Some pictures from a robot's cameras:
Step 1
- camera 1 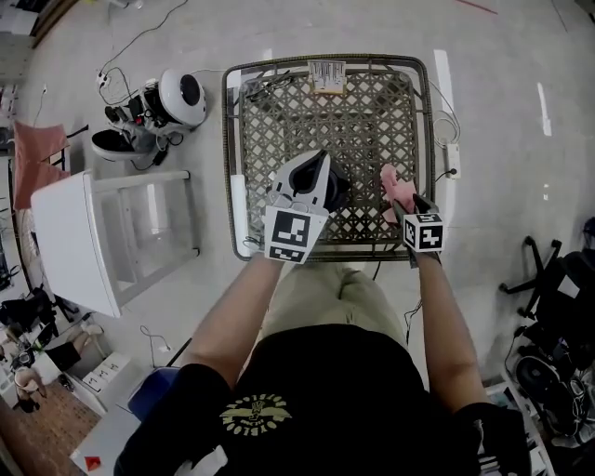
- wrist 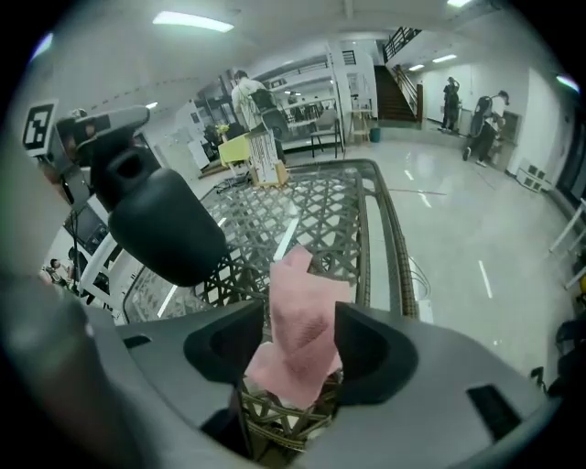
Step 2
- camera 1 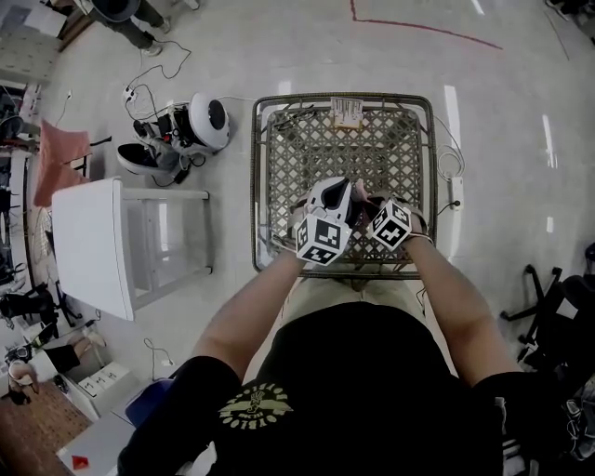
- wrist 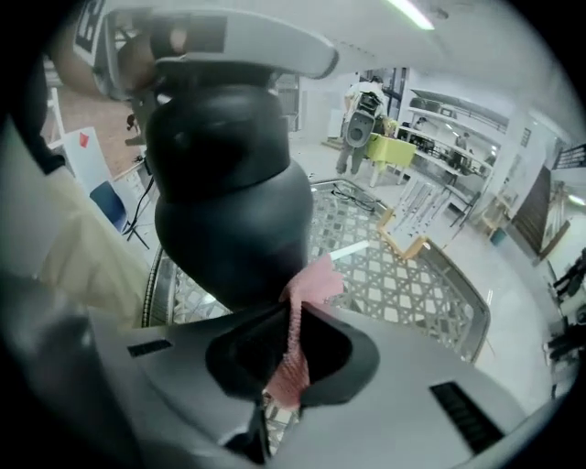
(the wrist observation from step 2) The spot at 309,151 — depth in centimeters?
343.0
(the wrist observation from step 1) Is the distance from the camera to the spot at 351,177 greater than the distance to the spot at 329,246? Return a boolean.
True
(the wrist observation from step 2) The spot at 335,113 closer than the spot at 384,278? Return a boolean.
False
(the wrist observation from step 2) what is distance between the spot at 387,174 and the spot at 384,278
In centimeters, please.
309.6
